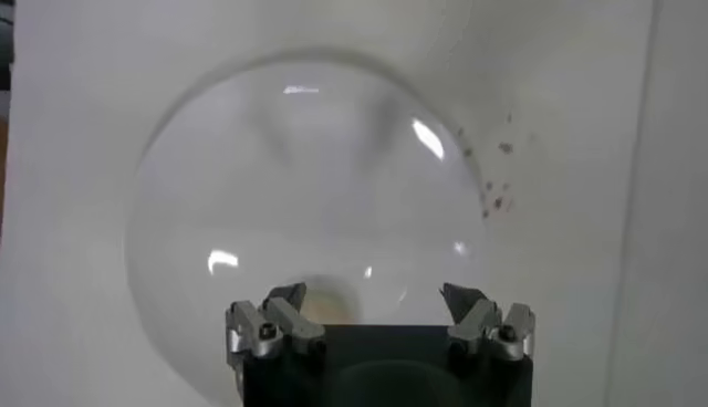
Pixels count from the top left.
### Distance, the surface at (550, 331) to the surface at (628, 225)? Tell me briefly.
roughly 144 millimetres

### does the surface at (132, 365) exceed 700 millimetres in distance from the camera
Yes or no?
no

### From where this photo was taken, how far away is the surface at (198, 42)? Answer in a sentence.
The depth is 320 millimetres.

### Tell me which of the surface at (550, 331) and the surface at (505, 343) is more distant from the lens. Answer in a sentence.
My answer is the surface at (550, 331).

### Range to the surface at (570, 225)? Answer in a sentence.
The surface at (570, 225) sits about 382 millimetres away.

### Compute the norm of the vector from the surface at (198, 42) to the surface at (505, 343). Tell me briefly.
roughly 333 millimetres

### depth from camera for the surface at (506, 23)
Tell me briefly.
About 358 millimetres.

### how far is it the surface at (570, 225) to the surface at (132, 365)
Tell me briefly.
About 452 millimetres, straight-line.

